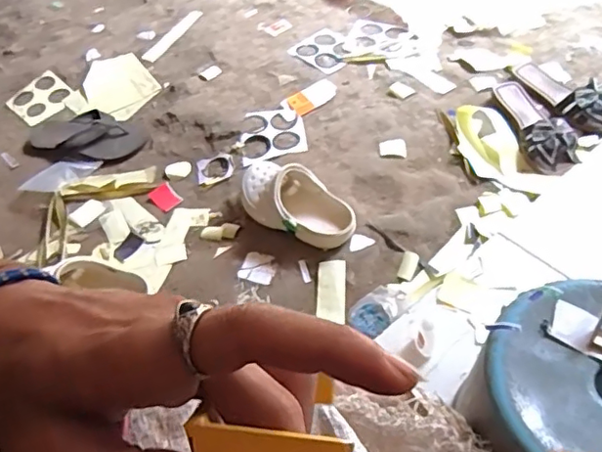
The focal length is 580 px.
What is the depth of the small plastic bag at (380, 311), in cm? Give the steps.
Edge pixels: (352, 327), (399, 285)
Real size ~ 9.5 cm
Size in pixels = sqrt((399 - 352)**2 + (327 - 285)**2) = 63 px
Distance = focal length * real size / size in pixels = 580 * 9.5 / 63 = 87.5 cm
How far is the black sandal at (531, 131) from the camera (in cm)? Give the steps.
Edge pixels: (509, 80), (560, 170)
Real size ~ 20.1 cm
Size in pixels = sqrt((560 - 509)**2 + (170 - 80)**2) = 103 px
Distance = focal length * real size / size in pixels = 580 * 20.1 / 103 = 113.2 cm
